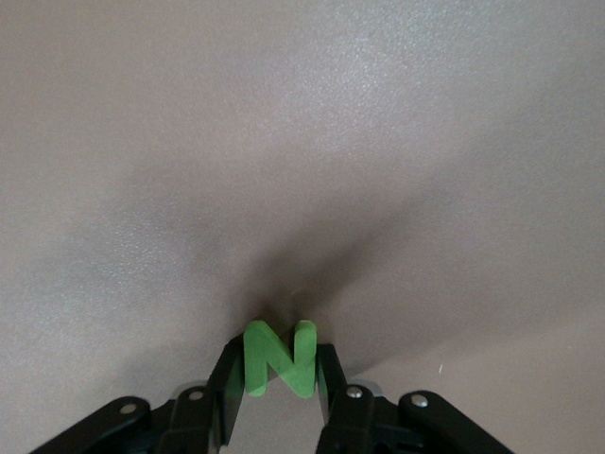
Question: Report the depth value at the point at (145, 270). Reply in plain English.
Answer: Roughly 151 mm.

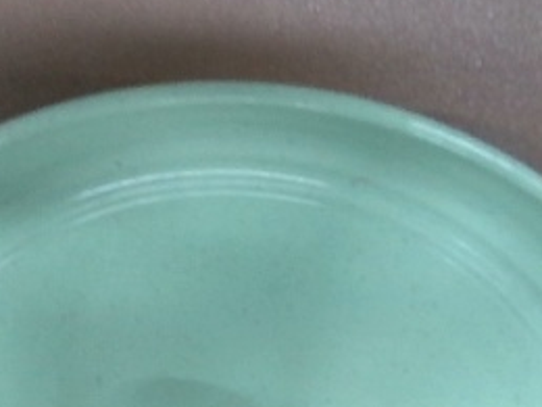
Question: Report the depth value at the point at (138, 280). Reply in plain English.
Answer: Roughly 159 mm.

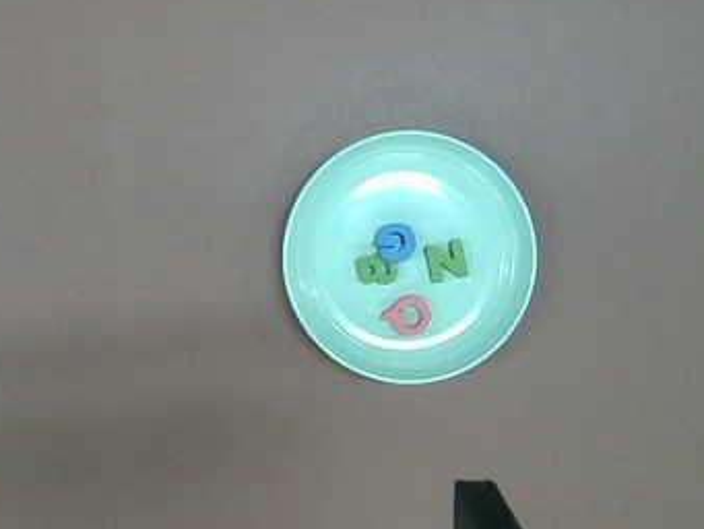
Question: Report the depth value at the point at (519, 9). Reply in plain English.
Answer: Roughly 649 mm.

